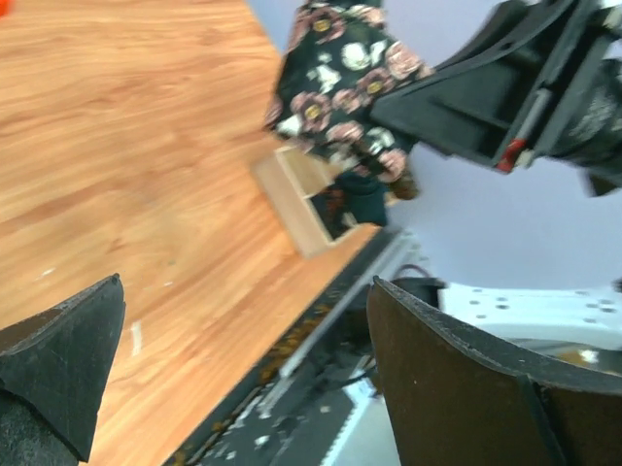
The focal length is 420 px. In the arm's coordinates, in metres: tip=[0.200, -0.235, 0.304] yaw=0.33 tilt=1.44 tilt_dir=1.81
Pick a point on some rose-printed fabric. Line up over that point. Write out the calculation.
Rose-printed fabric: pixel (349, 63)
Spot straight below the gripper: (41, 393)
Offset right in the image ≈ 0.055 m
Offset up in the image ≈ 0.142 m
Image right, in the arm's axes = (cos(yaw), sin(yaw)) = (cos(0.33), sin(0.33)) = (0.946, 0.324)
Image up, in the arm's axes = (-sin(yaw), cos(yaw)) = (-0.324, 0.946)
Move = offset right × image right + offset up × image up = 0.055 × (0.946, 0.324) + 0.142 × (-0.324, 0.946) = (0.006, 0.152) m
Goal = tip + move = (0.200, -0.235) + (0.006, 0.152) = (0.206, -0.083) m
Distance to move = √(0.006² + 0.152²) = 0.152 m
Lined up before the move (within 0.02 m)? 0.152 ≥ 0.02, so no
